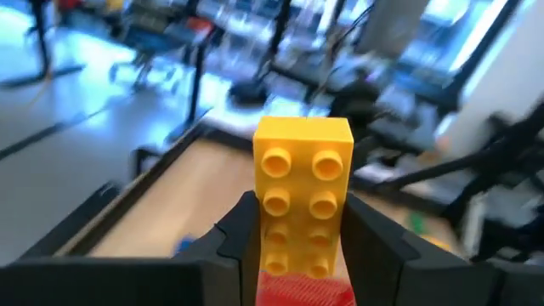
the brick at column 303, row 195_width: 3 centimeters
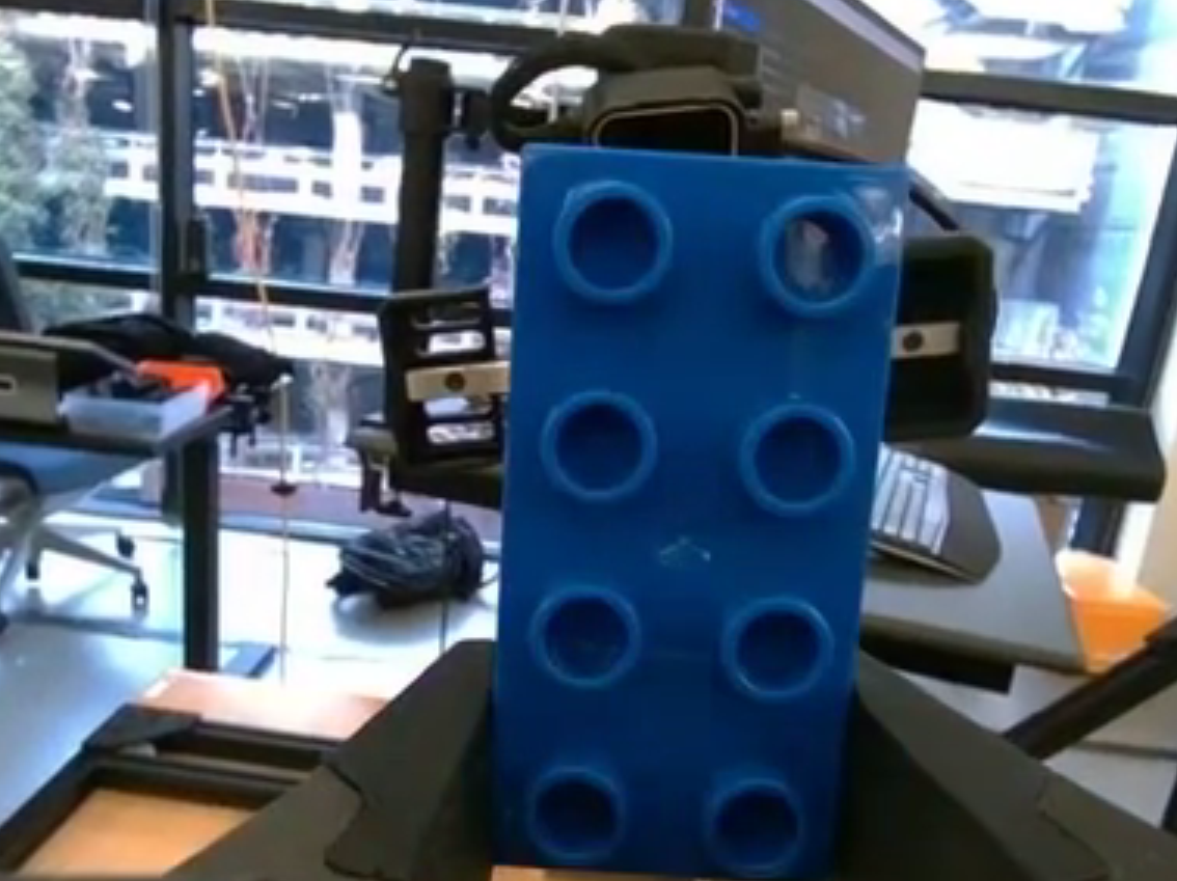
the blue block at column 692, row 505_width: 3 centimeters
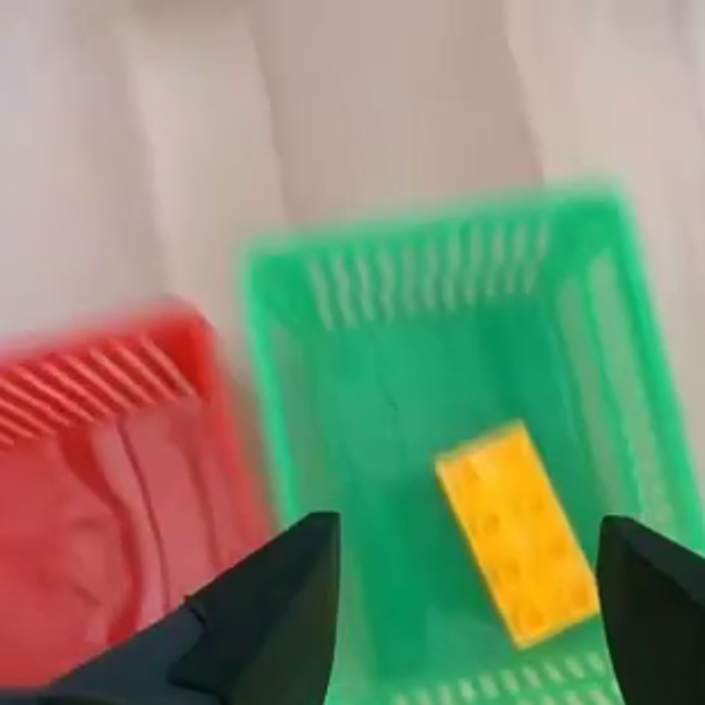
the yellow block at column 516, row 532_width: 3 centimeters
